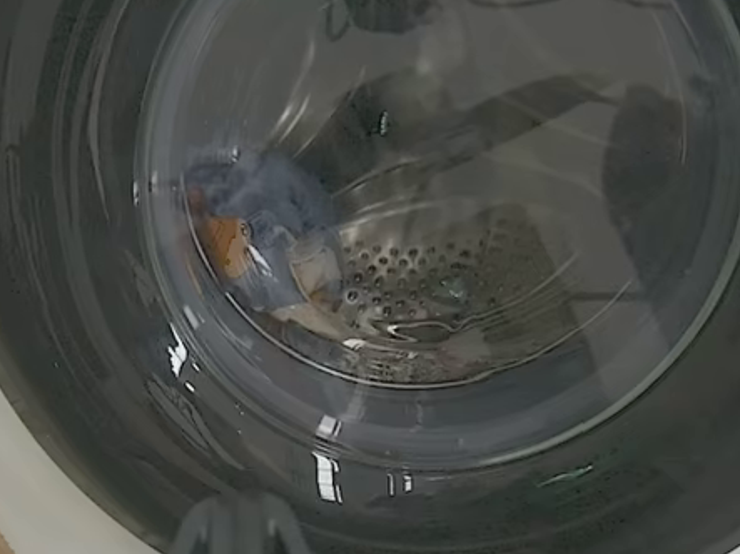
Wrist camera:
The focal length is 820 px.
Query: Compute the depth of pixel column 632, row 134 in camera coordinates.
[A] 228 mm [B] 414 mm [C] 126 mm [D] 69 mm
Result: B
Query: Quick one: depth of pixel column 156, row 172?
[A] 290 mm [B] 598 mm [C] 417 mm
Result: C
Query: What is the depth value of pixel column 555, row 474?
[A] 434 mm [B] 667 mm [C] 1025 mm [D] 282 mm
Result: A
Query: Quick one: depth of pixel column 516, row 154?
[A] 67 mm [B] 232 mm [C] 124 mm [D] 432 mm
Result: D
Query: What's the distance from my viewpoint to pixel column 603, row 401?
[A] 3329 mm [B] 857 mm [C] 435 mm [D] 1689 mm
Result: C
